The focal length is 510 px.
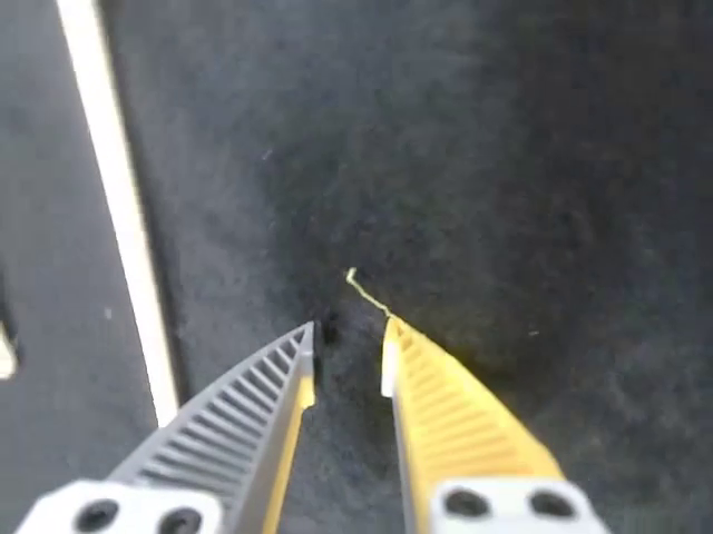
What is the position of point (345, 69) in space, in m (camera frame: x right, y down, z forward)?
(0.001, -0.046, 0.122)

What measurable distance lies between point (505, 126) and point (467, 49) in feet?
0.063

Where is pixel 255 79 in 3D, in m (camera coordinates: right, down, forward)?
(-0.023, -0.047, 0.130)

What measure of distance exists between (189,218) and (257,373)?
0.206ft

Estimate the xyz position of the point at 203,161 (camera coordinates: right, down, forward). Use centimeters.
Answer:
(-4.0, -2.8, 14.4)

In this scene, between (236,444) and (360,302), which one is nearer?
(236,444)

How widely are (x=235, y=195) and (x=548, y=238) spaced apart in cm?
8.4

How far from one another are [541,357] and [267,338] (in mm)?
79

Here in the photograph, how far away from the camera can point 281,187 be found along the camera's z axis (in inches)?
5.46

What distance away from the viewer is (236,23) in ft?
0.416

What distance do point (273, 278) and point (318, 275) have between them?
1.4 cm

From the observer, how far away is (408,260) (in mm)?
136

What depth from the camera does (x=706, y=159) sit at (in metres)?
0.104

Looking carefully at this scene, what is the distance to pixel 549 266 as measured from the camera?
125 mm

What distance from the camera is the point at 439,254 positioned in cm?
13.3

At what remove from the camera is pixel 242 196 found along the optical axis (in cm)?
14.4

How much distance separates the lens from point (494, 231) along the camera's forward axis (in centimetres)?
12.6

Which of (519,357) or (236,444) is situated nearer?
(236,444)

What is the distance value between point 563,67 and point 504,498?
86 millimetres

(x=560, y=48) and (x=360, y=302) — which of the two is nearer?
(x=560, y=48)

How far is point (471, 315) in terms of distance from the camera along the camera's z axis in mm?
136
